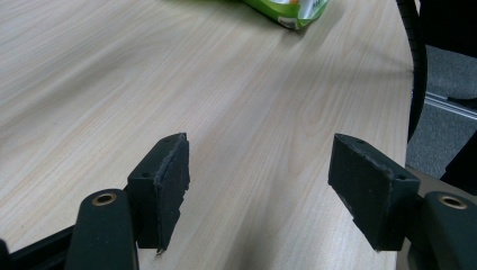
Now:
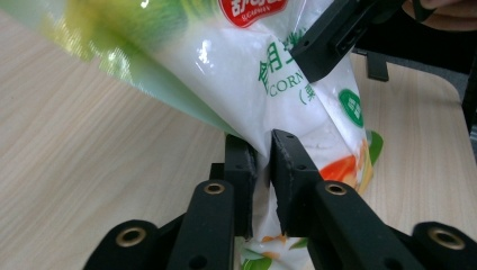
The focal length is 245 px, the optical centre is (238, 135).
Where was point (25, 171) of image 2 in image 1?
[114, 14]
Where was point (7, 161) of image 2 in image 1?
[103, 9]
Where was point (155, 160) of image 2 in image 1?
[193, 15]
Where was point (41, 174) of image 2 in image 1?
[123, 16]
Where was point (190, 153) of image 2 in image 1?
[216, 14]
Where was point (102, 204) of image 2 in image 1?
[161, 29]
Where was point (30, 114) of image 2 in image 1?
out of view
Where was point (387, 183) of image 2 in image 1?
[347, 37]
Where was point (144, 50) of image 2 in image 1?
out of view
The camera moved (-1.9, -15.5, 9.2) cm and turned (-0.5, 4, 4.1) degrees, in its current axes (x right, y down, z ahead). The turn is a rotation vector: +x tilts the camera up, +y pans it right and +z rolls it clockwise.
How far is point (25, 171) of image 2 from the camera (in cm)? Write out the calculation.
In image 1: (114, 14)
Lens distortion: small
Corrected for the turn = (114, 14) rotated by (0.5, -4, -4.1) degrees = (82, 17)
Disparity in y = 17 − 171 = -154 px
Pixels from centre = 17 − 135 = -118 px
Depth = (focal length × move down − pixels from centre × move ahead) / disparity = (245 × (-15.5) − (-118) × 9.2) / (-154) = (-3797.5 − (-1085.6)) / (-154) = -2711.9 / (-154) = 17.6 cm
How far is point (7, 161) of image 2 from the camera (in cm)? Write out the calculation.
In image 1: (103, 9)
Lens distortion: small
Corrected for the turn = (103, 9) rotated by (0.5, -4, -4.1) degrees = (70, 12)
Disparity in y = 12 − 161 = -149 px
Pixels from centre = 12 − 135 = -123 px
Depth = (focal length × move down − pixels from centre × move ahead) / disparity = (245 × (-15.5) − (-123) × 9.2) / (-149) = (-3797.5 − (-1131.6)) / (-149) = -2665.9 / (-149) = 17.9 cm
